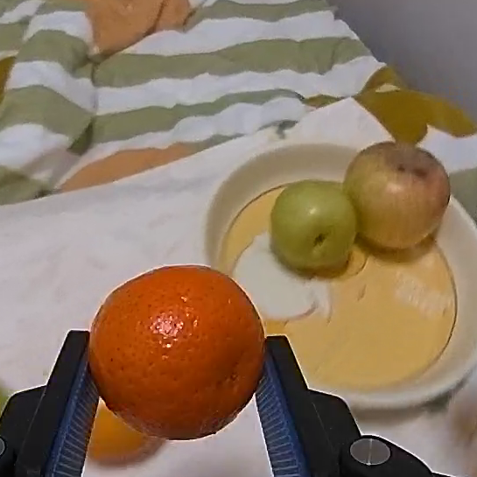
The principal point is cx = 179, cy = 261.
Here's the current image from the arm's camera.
Estimate the offset from the camera to the dimpled orange mandarin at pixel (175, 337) in millimeters, expressed along x right, y down, z forward. -> (-1, 23, 97)
What are the coordinates, in millimeters, of the green apple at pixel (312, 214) in a camera-centered frame with axes x right, y down, z forward? -> (77, 2, 308)
